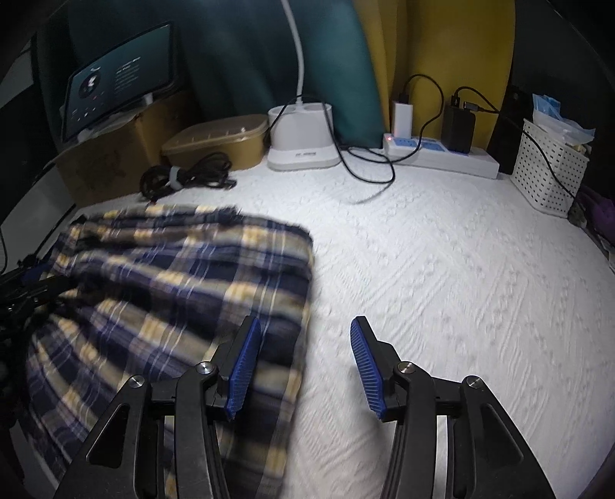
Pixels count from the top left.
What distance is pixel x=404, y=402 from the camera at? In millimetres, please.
~63 millimetres.

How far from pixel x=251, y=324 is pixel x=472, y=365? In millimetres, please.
~141 millimetres.

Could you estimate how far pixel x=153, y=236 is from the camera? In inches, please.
~5.9 inches.

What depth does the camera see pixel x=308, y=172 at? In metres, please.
~0.291 metres.

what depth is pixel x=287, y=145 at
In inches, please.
~12.3 inches.

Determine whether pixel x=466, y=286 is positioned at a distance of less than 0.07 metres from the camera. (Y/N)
N.

